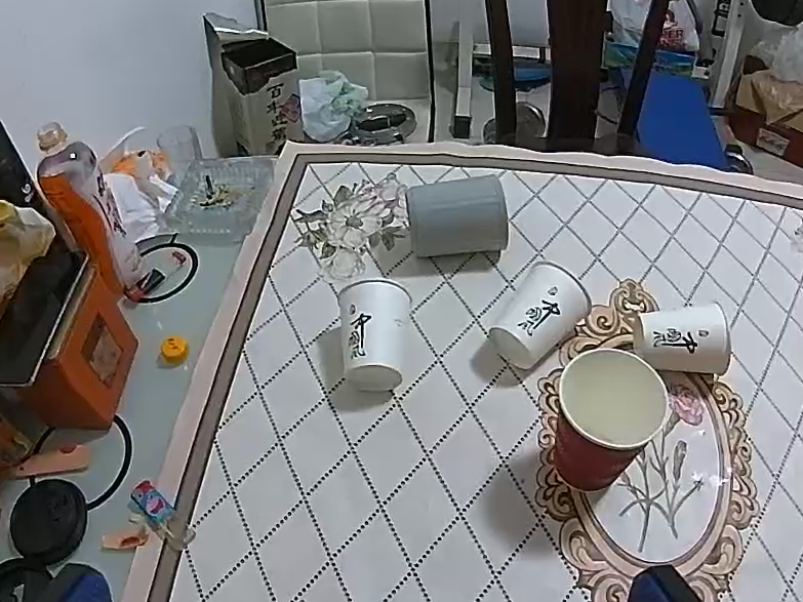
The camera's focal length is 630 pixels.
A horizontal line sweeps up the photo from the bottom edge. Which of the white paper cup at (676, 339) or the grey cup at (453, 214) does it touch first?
the white paper cup
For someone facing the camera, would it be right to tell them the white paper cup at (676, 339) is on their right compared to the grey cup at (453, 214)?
no
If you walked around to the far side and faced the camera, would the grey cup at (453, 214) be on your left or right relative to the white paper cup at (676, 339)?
right
